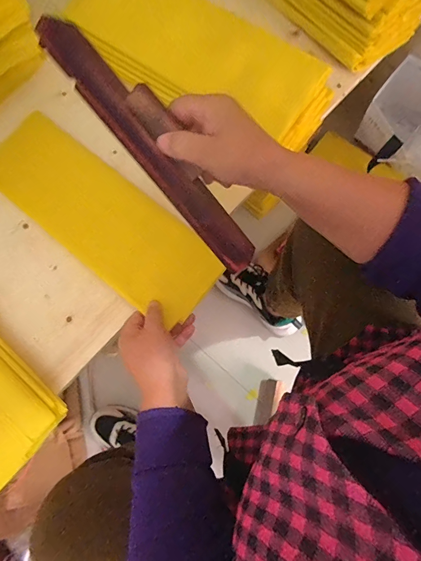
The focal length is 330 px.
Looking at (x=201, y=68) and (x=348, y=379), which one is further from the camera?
(x=201, y=68)

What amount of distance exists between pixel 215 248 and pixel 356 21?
1.340 ft

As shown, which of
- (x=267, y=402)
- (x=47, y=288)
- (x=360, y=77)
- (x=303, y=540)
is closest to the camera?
(x=303, y=540)

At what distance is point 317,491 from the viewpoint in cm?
18.6

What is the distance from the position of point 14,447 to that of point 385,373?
383 millimetres

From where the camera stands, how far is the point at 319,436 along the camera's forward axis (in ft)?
0.62

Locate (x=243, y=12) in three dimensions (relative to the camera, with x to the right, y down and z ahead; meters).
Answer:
(0.053, -0.435, 0.540)

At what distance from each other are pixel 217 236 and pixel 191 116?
105 millimetres

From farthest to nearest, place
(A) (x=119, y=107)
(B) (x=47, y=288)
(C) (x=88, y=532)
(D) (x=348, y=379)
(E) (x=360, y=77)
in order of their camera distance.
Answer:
(E) (x=360, y=77) → (B) (x=47, y=288) → (C) (x=88, y=532) → (A) (x=119, y=107) → (D) (x=348, y=379)

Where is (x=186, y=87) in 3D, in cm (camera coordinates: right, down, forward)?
(-3.5, -28.1, 48.4)

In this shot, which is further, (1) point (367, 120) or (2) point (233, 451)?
(1) point (367, 120)

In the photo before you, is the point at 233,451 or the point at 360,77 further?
the point at 360,77

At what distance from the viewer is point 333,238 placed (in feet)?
1.09

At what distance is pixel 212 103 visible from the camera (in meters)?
0.28

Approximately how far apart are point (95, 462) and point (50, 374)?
0.13 meters

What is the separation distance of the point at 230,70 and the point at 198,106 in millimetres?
231

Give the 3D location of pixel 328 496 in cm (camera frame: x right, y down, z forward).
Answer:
(6.3, 11.6, 17.8)

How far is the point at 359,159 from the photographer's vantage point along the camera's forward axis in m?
0.84

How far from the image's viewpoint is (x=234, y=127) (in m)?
0.28

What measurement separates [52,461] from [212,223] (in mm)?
720

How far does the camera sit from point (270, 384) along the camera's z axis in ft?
2.58

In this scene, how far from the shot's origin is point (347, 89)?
50.1 centimetres

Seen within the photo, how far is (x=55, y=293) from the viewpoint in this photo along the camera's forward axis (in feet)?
1.44
